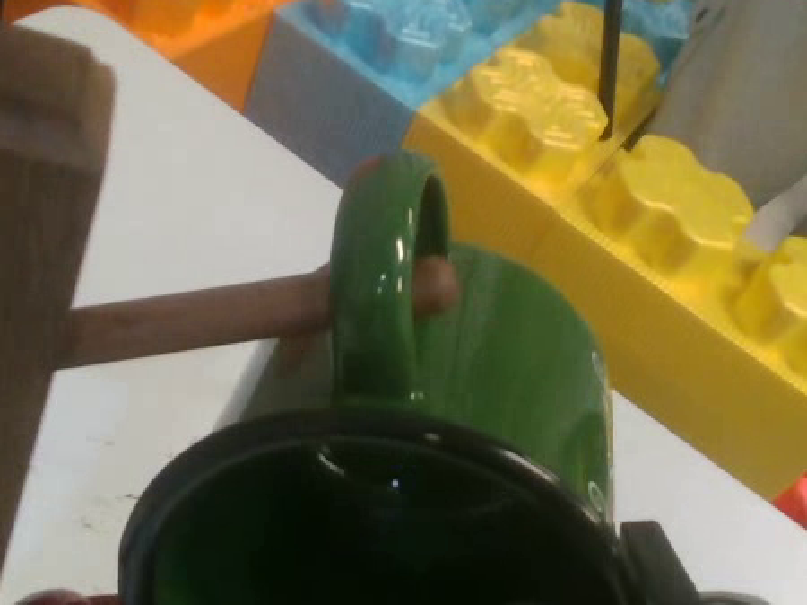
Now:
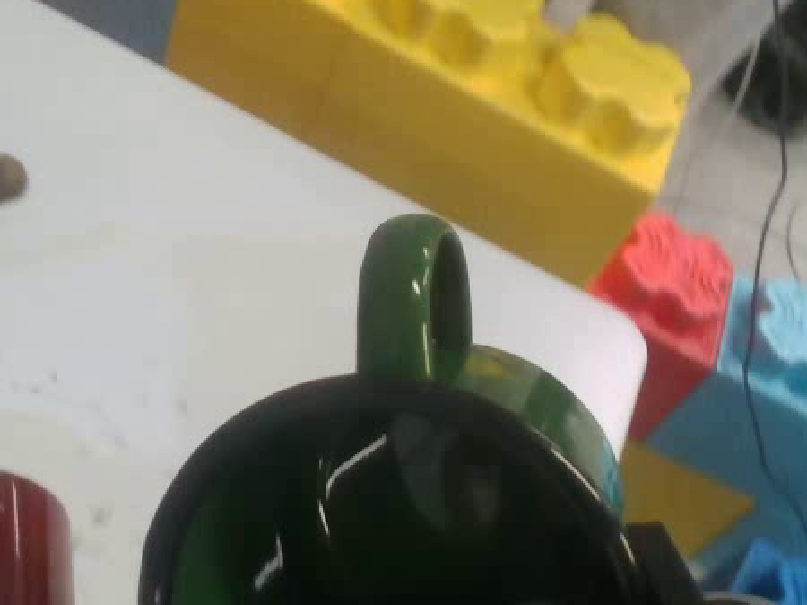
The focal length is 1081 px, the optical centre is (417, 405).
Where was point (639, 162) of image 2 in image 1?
out of view
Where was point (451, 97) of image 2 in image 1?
[646, 297]
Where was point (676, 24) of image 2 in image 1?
out of view
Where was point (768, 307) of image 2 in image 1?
out of view
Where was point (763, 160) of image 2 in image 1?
out of view
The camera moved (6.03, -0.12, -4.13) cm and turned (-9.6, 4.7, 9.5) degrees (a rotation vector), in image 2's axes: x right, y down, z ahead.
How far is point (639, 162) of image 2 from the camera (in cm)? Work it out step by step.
Same point in image 1: out of view, so can't triangulate
Depth ≈ 96.4 cm
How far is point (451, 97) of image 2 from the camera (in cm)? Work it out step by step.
Same point in image 1: (646, 297)
Lens distortion: small
With the camera's turn undone = (646, 297) rotated by (9.6, -4.7, -9.5) degrees = (525, 82)
Parallax in x = 525 − 451 = 74 px
Pixels from centre = 525 − 417 = 108 px
Depth = (focal length × move right − pixels from centre × move ahead) ÷ parallax = (1081 × 6.03 − 108 × (-4.13)) ÷ 74 = (6518.43 − (-446.04)) ÷ 74 = 6964.47 ÷ 74 = 94.1 cm
